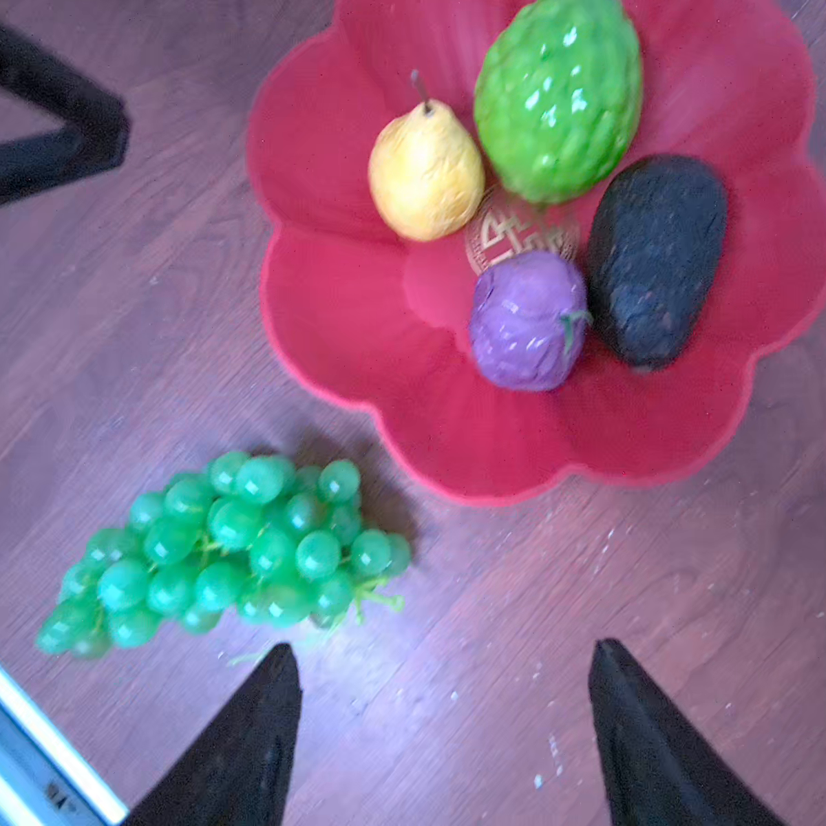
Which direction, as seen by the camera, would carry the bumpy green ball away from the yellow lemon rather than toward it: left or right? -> Right.
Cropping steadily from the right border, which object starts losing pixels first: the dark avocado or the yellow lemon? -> The dark avocado.
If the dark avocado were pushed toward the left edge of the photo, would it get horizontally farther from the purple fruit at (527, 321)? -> No.
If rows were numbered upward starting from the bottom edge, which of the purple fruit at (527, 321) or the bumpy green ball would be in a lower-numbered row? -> The purple fruit.
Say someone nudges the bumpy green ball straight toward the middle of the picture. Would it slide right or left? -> Left.
